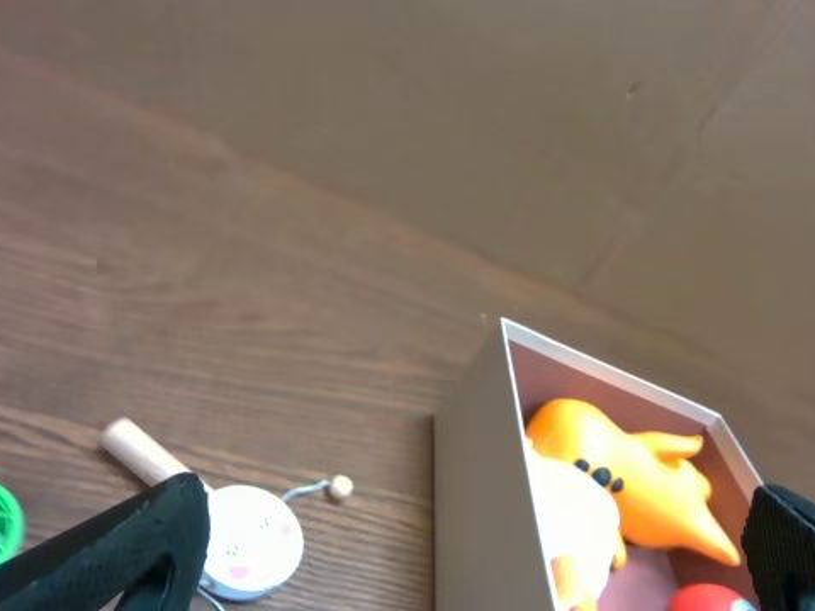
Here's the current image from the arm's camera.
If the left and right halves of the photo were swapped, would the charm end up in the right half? yes
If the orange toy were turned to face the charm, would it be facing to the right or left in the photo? left
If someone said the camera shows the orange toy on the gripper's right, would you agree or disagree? agree
